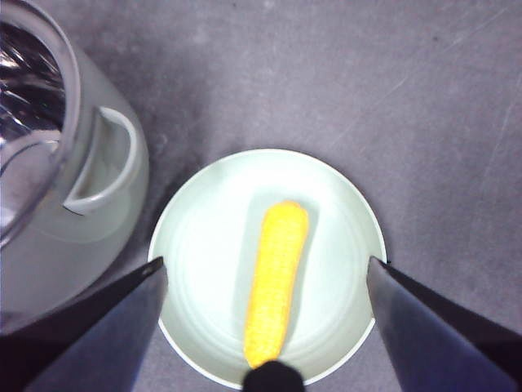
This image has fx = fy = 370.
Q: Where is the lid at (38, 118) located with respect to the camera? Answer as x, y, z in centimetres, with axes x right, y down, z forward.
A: (-22.6, -7.5, 36.5)
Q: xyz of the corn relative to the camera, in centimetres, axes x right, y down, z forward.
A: (1.5, 2.3, 30.2)
